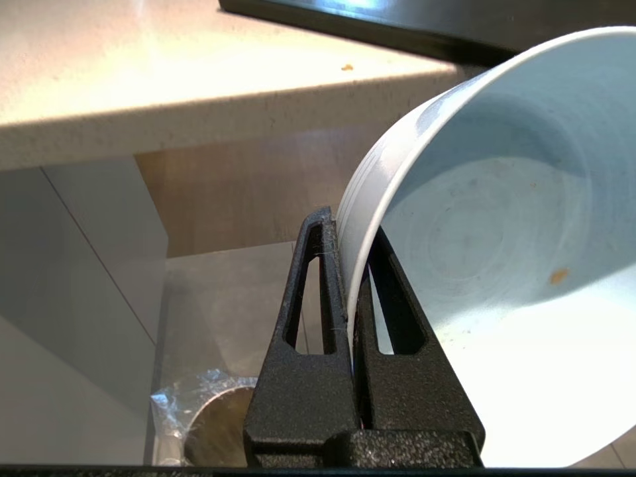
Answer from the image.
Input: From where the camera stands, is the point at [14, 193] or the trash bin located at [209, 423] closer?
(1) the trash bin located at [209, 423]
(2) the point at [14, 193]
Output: (2) the point at [14, 193]
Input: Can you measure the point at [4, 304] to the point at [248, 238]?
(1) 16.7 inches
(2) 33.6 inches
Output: (2) 33.6 inches
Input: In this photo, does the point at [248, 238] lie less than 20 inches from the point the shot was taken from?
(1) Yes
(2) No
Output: (2) No
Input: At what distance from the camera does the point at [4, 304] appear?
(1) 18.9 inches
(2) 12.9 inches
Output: (1) 18.9 inches
